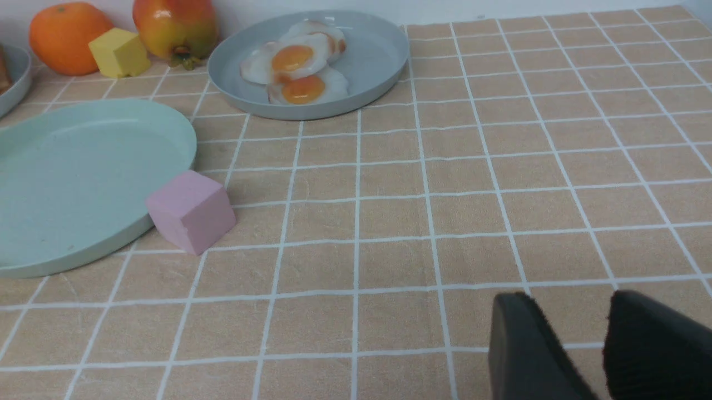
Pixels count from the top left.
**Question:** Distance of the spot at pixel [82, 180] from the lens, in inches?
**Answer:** Approximately 15.1 in

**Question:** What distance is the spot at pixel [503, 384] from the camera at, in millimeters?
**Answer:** Approximately 85 mm

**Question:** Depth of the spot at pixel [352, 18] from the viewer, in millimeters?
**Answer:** Approximately 532 mm

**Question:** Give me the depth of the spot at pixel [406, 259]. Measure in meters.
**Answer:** Approximately 0.305 m

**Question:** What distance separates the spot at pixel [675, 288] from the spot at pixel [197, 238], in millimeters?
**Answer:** Approximately 277 mm

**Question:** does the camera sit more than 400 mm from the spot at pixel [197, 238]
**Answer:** No

